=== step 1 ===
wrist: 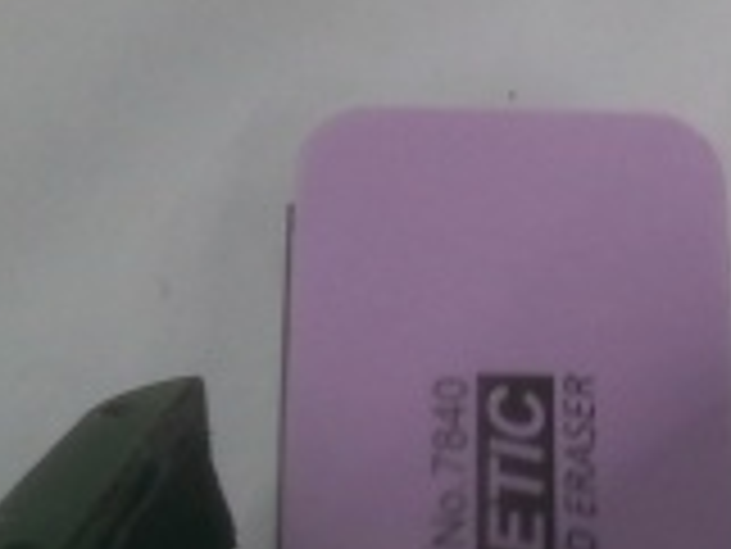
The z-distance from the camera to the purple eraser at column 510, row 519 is 11 centimetres.
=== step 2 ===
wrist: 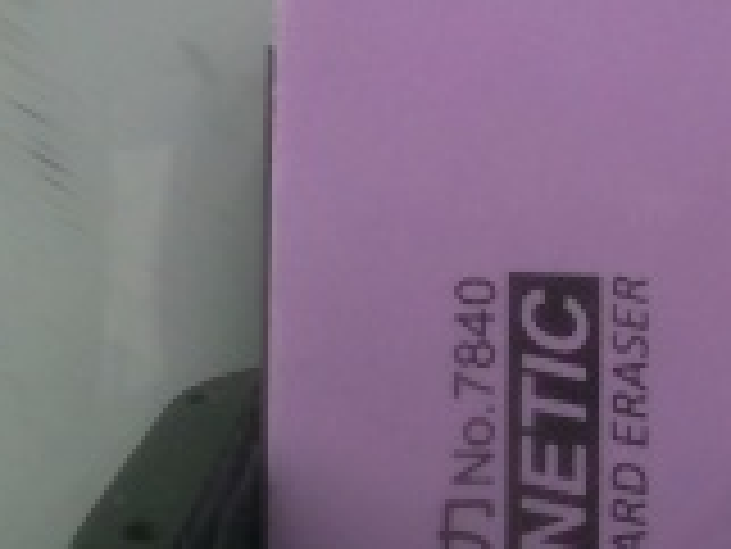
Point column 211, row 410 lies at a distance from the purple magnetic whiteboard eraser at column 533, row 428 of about 3 centimetres.
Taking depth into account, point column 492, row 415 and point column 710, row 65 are 4 centimetres apart.
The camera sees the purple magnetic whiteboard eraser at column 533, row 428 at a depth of 9 centimetres.
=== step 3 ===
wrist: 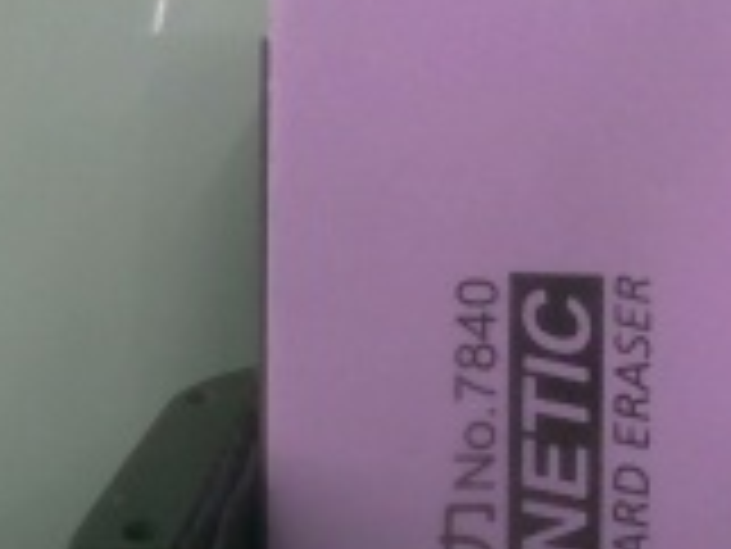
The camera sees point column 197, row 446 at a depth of 9 centimetres.
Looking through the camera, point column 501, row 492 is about 8 centimetres away.
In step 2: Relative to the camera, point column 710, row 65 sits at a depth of 9 centimetres.
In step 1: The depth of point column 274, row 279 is 14 centimetres.
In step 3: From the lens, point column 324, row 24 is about 9 centimetres away.
